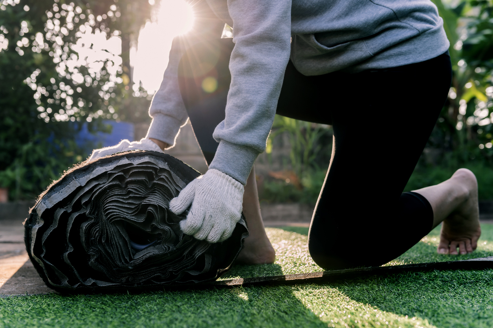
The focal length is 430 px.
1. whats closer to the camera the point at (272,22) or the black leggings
point at (272,22)
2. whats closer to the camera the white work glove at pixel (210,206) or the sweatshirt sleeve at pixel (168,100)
white work glove
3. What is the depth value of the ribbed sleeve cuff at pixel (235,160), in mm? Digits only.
810
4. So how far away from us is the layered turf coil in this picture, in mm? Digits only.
823
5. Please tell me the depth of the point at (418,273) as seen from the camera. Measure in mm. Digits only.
909
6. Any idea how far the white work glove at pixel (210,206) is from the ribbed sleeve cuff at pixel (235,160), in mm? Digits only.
100
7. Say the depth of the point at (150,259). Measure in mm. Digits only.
808
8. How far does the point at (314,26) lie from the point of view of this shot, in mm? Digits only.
903
